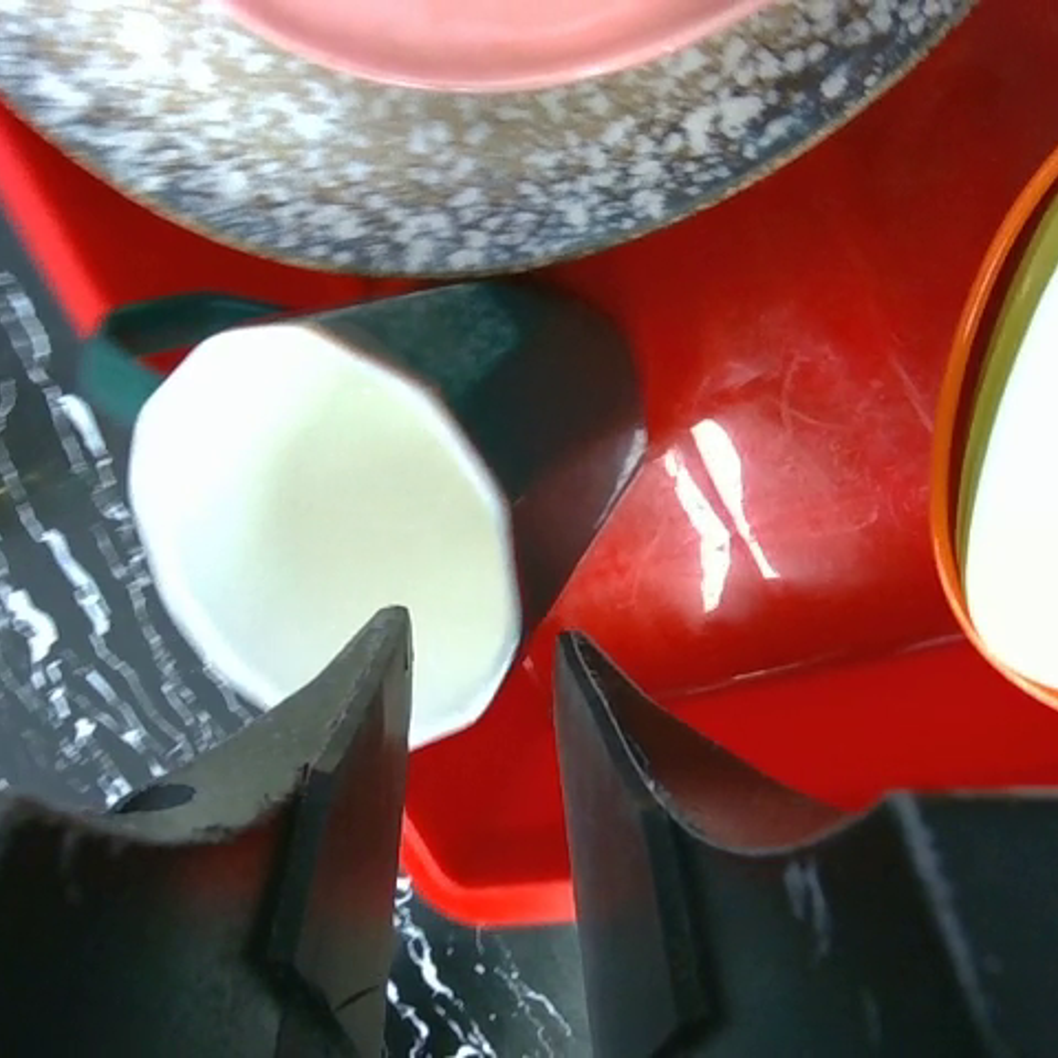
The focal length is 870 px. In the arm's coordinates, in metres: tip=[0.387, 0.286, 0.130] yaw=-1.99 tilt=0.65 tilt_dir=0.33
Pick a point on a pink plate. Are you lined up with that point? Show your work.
Pink plate: at (448, 45)
Spot straight below the gripper: (474, 650)
Offset right in the picture ≈ -0.035 m
Offset up in the picture ≈ 0.099 m
Picture right, in the arm's axes = (cos(yaw), sin(yaw)) = (cos(-1.99), sin(-1.99)) = (-0.407, -0.913)
Picture up, in the arm's axes = (-sin(yaw), cos(yaw)) = (0.913, -0.407)
Move = offset right × picture right + offset up × picture up = -0.035 × (-0.407, -0.913) + 0.099 × (0.913, -0.407) = (0.105, -0.008) m
Goal = tip + move = (0.387, 0.286) + (0.105, -0.008) = (0.492, 0.278) m
Length of the move = √(0.105² + (-0.008)²) = 0.105 m
Lined up (within 0.02 m)? 0.105 ≥ 0.02, so no
